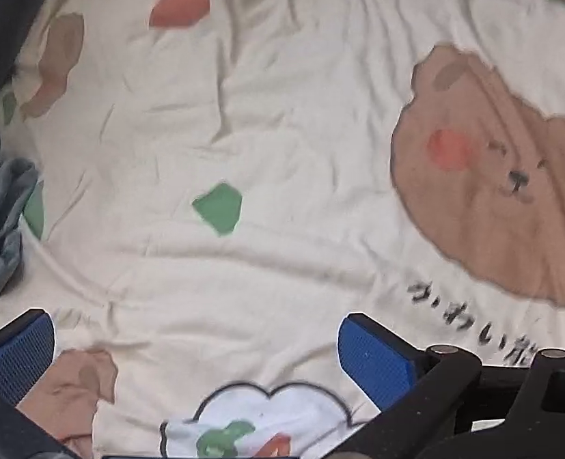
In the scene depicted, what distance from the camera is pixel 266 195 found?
1.364 ft

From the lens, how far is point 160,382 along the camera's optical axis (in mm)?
363

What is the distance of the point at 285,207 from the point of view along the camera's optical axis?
0.405m

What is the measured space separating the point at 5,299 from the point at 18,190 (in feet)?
0.402

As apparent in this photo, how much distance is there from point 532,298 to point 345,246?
140 mm

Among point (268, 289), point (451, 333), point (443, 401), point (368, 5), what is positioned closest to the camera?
point (443, 401)

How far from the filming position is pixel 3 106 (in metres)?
0.605

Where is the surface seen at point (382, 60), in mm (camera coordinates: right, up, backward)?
(94, 150, -442)

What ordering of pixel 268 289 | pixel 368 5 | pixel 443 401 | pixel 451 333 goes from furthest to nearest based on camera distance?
pixel 368 5, pixel 268 289, pixel 451 333, pixel 443 401

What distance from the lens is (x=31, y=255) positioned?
458mm

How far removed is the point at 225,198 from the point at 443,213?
0.584ft

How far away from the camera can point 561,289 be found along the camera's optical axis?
1.000 feet

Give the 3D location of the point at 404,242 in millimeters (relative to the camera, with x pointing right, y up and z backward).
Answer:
(87, -10, -360)

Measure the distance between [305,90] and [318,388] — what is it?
26.1 centimetres

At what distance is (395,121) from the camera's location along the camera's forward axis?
1.338 feet

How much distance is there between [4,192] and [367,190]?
36.7cm

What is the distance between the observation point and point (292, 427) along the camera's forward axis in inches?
12.55

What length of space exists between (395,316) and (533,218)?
121 millimetres

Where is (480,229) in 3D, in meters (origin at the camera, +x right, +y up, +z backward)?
(0.141, -0.001, -0.345)

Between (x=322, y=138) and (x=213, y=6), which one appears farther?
(x=213, y=6)

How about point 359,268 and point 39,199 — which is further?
point 39,199

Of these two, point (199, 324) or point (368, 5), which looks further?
point (368, 5)

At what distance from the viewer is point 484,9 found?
0.438 m
